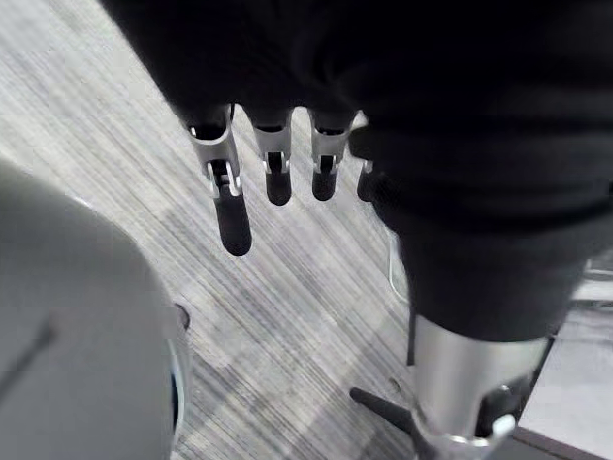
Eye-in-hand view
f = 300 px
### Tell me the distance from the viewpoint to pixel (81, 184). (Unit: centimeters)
49.3 cm

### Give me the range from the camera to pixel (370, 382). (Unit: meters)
0.688 m

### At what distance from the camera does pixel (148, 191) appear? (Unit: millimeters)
523 mm

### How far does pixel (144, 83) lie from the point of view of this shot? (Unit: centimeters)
54.3 cm

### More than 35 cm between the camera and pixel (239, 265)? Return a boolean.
true

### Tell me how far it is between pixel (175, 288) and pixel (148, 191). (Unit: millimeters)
172 mm

